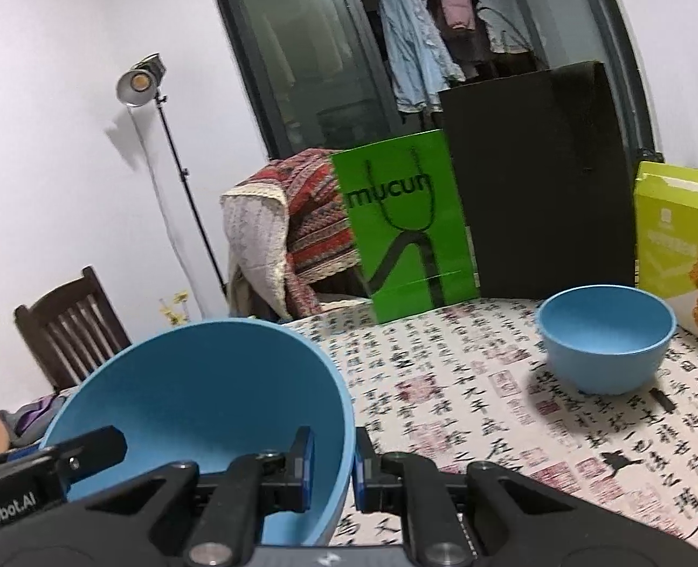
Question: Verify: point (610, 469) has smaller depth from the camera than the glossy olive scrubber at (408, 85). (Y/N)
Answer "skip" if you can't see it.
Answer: skip

Question: Depth-wise, point (437, 292) or the large blue bowl at (200, 400): which comes first? Answer "skip" if you can't see it.
Answer: the large blue bowl at (200, 400)

Question: Check whether the camera can see a small blue bowl. (Y/N)
Answer: Y

